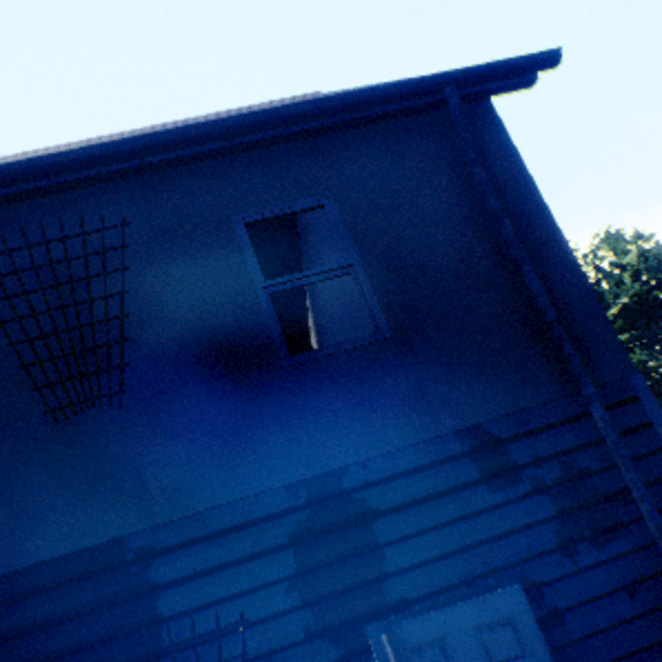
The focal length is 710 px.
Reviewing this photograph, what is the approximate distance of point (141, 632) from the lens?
5.18 m

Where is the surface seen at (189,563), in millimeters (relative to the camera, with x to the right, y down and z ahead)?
(-1119, 1822, 5447)

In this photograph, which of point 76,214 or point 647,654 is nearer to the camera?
point 647,654

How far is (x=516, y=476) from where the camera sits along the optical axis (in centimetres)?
622

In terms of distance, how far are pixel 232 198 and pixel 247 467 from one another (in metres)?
2.63

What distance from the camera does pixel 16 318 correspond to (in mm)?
5957

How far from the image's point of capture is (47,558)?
17.3 ft

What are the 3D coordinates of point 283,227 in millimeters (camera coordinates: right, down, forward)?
(-1048, -2160, 14920)

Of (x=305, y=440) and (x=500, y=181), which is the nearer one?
(x=305, y=440)

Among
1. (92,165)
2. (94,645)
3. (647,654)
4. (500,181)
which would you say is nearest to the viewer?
(94,645)

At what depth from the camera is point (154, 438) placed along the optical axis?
5.79 meters

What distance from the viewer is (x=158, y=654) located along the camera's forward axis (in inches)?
203

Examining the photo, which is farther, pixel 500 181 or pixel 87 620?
pixel 500 181

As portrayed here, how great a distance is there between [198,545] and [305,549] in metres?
0.85

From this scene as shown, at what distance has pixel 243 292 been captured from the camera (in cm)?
647

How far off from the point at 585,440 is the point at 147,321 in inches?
157

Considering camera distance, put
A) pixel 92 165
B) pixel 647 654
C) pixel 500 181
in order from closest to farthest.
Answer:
pixel 647 654, pixel 92 165, pixel 500 181

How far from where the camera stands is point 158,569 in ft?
17.7

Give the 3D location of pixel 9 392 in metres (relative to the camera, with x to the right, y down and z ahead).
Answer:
(-2.70, 0.51, 5.72)

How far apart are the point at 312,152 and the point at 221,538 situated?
389cm

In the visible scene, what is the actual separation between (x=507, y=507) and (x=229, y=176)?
3.97 meters

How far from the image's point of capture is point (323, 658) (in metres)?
5.35

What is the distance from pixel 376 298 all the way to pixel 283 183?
1.50 m
